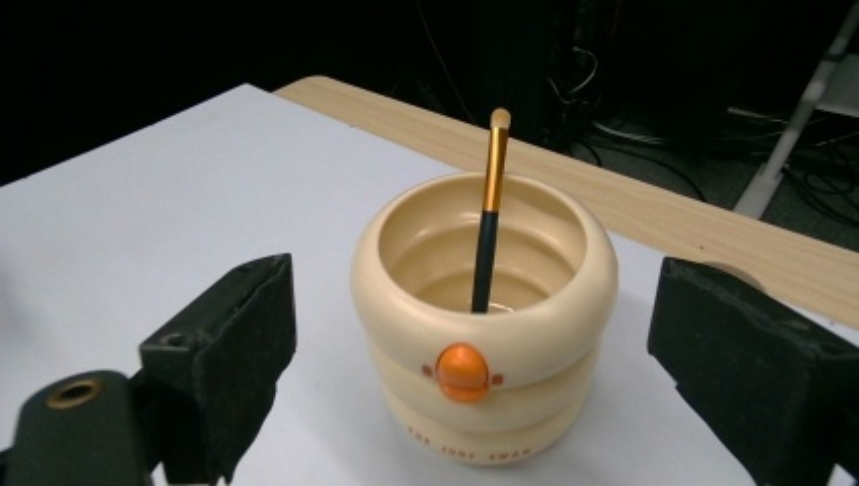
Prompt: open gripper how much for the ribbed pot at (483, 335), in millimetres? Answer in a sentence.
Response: The ribbed pot at (483, 335) measures 105 mm across.

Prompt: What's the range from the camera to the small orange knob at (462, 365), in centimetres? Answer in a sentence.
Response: The small orange knob at (462, 365) appears at a camera distance of 13.7 cm.

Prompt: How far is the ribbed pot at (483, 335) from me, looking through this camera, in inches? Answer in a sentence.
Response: The distance between the lens and the ribbed pot at (483, 335) is 5.4 in.

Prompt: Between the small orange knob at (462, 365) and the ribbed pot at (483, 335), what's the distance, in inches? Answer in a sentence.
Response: The estimated distance from the ribbed pot at (483, 335) to the small orange knob at (462, 365) is 0.4 in.

